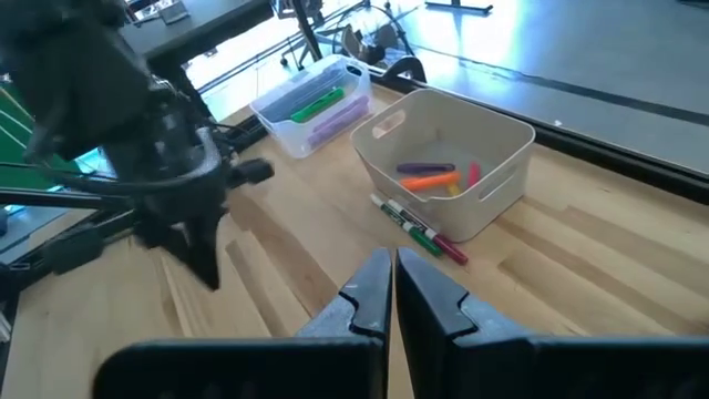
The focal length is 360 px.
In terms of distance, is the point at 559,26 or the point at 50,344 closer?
the point at 50,344

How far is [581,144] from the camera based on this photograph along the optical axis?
432 millimetres

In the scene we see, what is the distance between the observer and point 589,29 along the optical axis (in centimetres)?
236.2

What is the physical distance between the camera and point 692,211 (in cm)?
34.7

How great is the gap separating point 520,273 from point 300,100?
0.542 meters

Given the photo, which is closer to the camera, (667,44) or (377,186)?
(377,186)

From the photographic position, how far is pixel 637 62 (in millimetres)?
1974

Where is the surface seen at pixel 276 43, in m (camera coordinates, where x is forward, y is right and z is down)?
(3.582, -0.848, -1.556)

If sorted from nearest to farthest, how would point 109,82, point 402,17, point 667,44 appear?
point 109,82 → point 667,44 → point 402,17

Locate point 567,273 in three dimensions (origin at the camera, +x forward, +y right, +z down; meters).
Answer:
(0.342, 0.197, 0.070)

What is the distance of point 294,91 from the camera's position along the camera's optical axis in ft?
2.347

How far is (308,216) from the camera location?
51.1 cm

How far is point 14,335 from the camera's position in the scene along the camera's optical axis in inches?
20.48

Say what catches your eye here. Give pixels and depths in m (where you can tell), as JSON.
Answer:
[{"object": "clear bin", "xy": [314, 102]}, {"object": "white bin", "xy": [445, 155], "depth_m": 0.508}]

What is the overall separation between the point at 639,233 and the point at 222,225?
1.729 feet

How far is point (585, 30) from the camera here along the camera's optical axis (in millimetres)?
2366

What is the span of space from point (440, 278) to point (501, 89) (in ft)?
7.813

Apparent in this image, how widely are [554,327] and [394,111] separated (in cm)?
32.2
